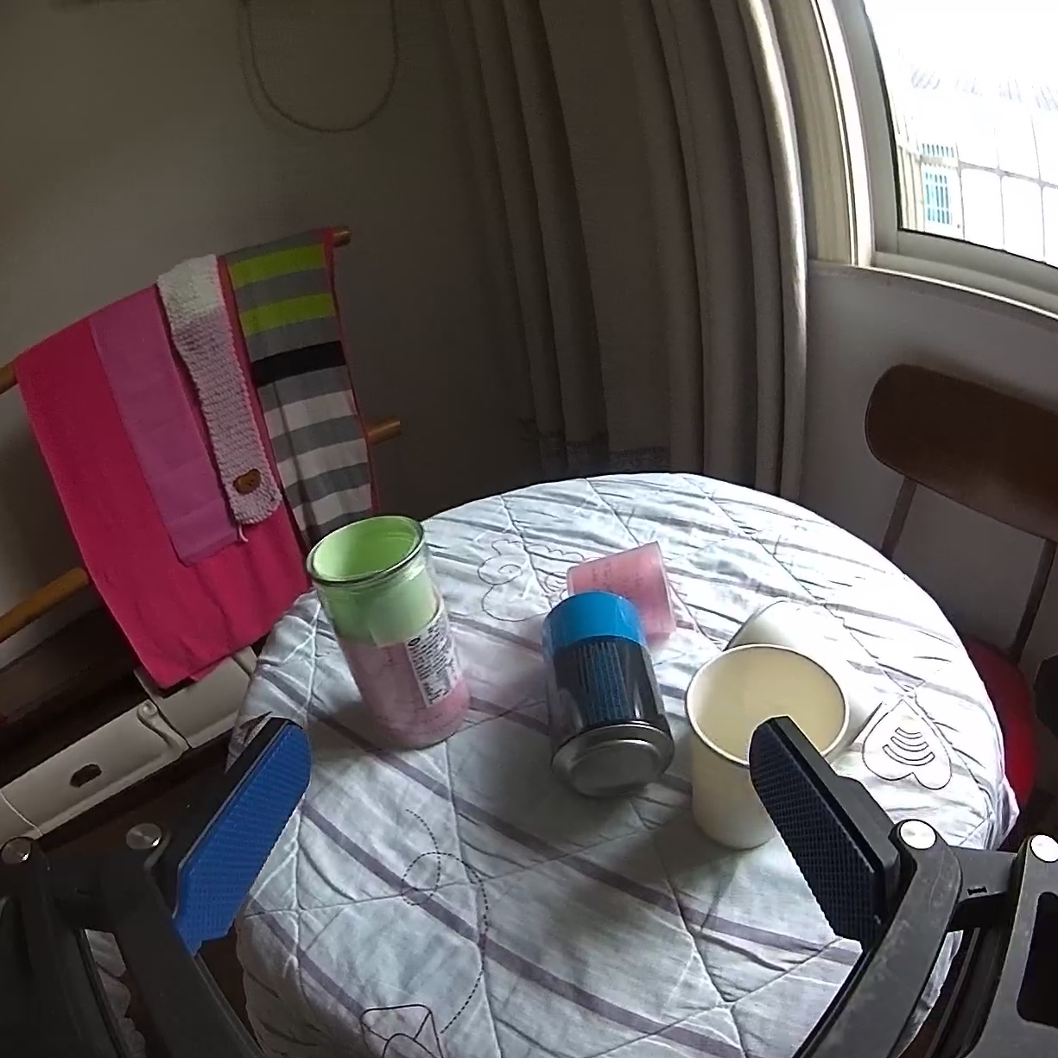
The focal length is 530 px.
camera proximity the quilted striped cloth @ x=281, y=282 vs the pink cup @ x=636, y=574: pink cup
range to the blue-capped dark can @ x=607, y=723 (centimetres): 24
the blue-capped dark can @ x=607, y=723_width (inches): 2
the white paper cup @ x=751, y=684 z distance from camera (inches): 9
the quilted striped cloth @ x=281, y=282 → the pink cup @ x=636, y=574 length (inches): 37
